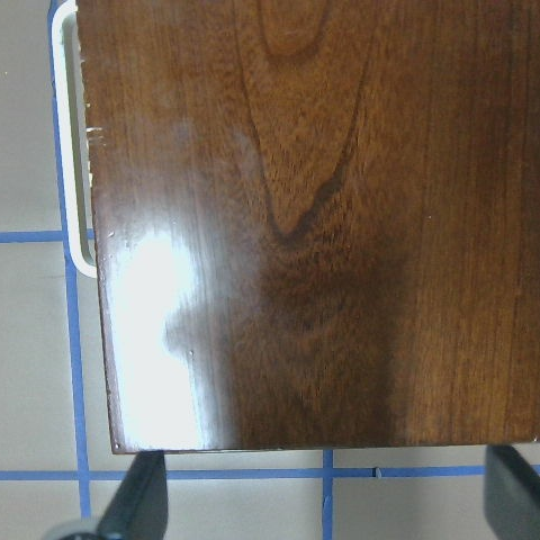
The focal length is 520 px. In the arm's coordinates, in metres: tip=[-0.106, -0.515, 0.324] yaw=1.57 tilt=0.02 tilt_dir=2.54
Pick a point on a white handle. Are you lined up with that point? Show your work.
White handle: pixel (66, 72)
Going straight down, the gripper lands at: (303, 356)
Offset right in the picture ~ -0.138 m
Offset up in the picture ~ 0.164 m
Picture right, in the arm's axes = (cos(yaw), sin(yaw)) = (cos(1.57), sin(1.57)) = (0.001, 1.000)
Picture up, in the arm's axes = (-sin(yaw), cos(yaw)) = (-1.000, 0.001)
Move = offset right * picture right + offset up * picture up = -0.138 * (0.001, 1.000) + 0.164 * (-1.000, 0.001) = (-0.164, -0.138) m
Target = tip + move = (-0.106, -0.515) + (-0.164, -0.138) = (-0.270, -0.653) m
Length of the move = sqrt((-0.164)**2 + (-0.138)**2) = 0.214 m
Lined up (within 0.02 m)? 0.214 >= 0.02, so no
